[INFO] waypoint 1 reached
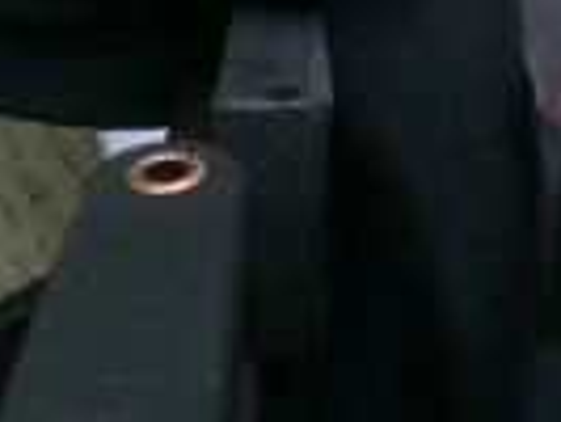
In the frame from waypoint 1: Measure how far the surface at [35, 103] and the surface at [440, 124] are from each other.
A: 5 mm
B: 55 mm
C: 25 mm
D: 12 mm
B: 55 mm
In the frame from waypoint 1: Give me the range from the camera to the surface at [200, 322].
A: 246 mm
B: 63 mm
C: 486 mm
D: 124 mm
B: 63 mm
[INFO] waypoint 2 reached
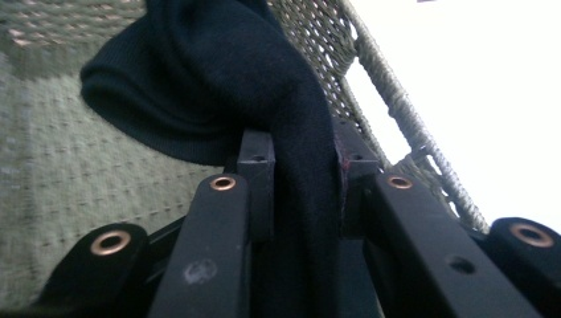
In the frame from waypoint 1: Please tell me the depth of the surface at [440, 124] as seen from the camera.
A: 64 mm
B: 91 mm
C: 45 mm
B: 91 mm
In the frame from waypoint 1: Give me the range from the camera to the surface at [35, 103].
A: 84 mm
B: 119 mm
B: 119 mm
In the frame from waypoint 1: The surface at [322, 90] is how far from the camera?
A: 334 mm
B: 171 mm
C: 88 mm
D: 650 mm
C: 88 mm
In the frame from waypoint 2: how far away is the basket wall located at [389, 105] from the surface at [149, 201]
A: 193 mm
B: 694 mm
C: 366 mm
A: 193 mm
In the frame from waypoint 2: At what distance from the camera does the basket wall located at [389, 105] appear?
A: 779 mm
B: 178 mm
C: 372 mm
B: 178 mm
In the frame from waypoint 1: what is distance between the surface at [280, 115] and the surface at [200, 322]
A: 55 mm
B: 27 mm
B: 27 mm
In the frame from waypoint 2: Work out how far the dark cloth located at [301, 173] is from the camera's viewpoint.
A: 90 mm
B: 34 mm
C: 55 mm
A: 90 mm
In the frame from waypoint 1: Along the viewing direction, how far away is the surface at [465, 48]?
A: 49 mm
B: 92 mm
B: 92 mm
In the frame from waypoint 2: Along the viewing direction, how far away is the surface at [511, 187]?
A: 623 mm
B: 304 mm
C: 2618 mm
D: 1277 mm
B: 304 mm
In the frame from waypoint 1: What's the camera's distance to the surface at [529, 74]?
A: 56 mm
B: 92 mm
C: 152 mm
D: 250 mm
B: 92 mm
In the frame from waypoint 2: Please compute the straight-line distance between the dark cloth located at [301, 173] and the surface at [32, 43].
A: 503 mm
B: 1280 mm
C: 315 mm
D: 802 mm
C: 315 mm
